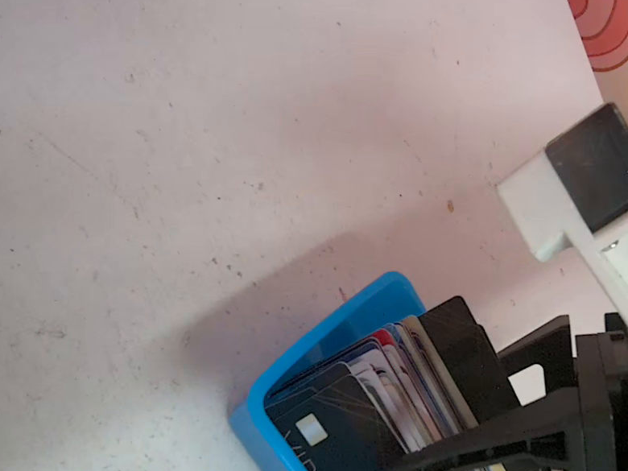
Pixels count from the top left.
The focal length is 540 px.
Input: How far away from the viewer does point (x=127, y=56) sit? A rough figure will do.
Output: 26 cm
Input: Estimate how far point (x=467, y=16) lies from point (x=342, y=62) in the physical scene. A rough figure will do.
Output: 16 cm
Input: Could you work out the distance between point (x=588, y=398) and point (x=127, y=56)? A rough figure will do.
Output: 22 cm
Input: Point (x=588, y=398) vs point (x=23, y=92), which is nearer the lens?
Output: point (x=588, y=398)
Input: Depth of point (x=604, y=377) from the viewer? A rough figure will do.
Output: 16 cm
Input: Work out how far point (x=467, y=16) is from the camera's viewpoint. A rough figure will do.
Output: 43 cm
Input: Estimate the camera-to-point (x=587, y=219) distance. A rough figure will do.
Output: 15 cm
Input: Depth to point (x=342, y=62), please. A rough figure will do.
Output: 33 cm
